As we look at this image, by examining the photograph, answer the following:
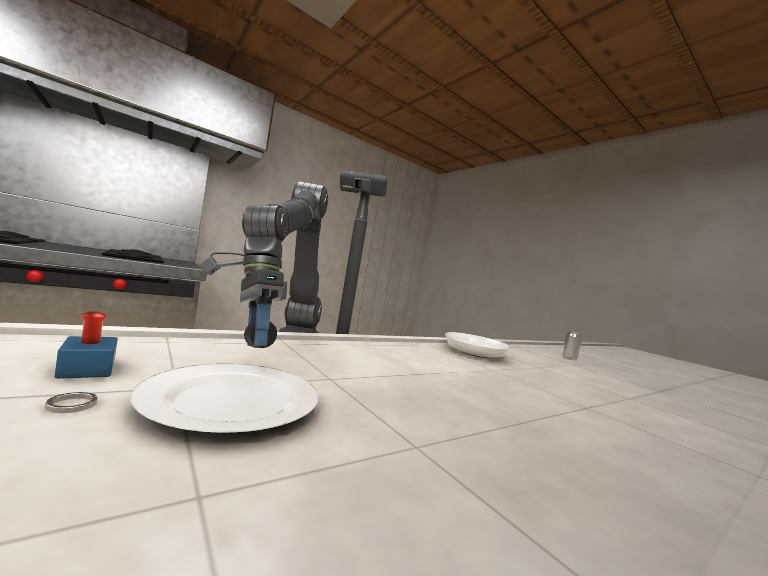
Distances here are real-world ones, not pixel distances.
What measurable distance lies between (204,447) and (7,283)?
326.4cm

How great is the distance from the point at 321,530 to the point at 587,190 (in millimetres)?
4848

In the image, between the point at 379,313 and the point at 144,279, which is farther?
the point at 379,313

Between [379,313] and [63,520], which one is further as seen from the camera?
[379,313]

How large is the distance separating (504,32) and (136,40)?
3133 mm

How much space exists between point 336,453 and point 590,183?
4765mm

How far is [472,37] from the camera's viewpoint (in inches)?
108.30

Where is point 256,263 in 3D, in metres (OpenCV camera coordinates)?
(-0.232, -0.045, 0.608)

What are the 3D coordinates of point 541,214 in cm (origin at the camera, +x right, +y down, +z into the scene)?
(217.6, -101.5, 460.4)

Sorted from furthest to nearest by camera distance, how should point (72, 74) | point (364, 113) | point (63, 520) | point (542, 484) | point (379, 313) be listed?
point (379, 313)
point (364, 113)
point (72, 74)
point (542, 484)
point (63, 520)

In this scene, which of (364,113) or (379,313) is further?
(379,313)

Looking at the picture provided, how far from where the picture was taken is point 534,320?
14.813 feet

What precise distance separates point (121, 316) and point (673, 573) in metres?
3.596

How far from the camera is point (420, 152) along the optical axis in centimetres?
542.7

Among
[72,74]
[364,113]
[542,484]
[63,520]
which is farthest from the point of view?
[364,113]

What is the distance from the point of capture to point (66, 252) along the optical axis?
256.7cm

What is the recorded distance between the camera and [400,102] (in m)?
3.934

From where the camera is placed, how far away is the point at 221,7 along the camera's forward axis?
289.9cm

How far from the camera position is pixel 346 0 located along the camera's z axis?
2.528 metres

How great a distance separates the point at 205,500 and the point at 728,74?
4.233m

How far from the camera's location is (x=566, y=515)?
414mm

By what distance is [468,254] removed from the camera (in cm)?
555.7

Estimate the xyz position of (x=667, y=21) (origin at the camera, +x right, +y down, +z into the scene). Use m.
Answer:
(1.937, -1.821, 2.277)
